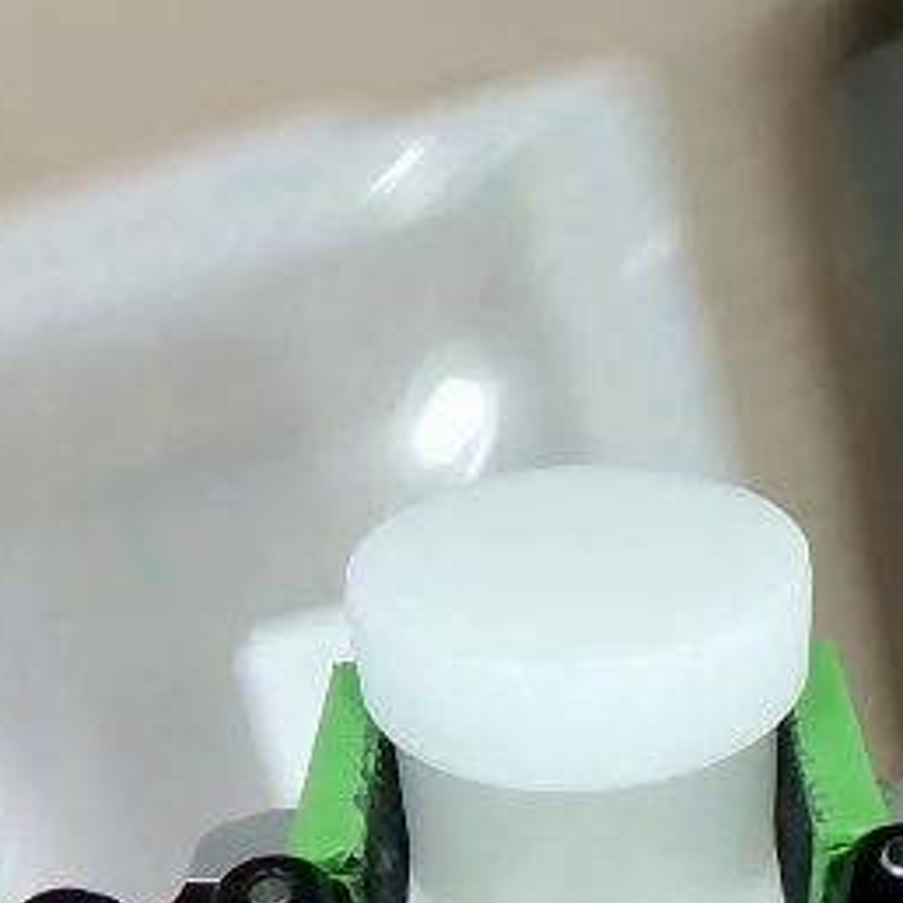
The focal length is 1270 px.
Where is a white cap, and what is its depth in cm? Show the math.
Position in the image: (579, 624)
Edge pixels: (351, 630), (810, 630)
Apparent size = 810 - 351 = 459 px
Physical size ~ 4.8 cm
Depth = focal length * physical size / apparent size = 1270 * 4.8 / 459 = 13.3 cm
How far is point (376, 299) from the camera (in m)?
0.349
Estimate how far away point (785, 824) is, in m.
0.128
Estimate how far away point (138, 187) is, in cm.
33.2
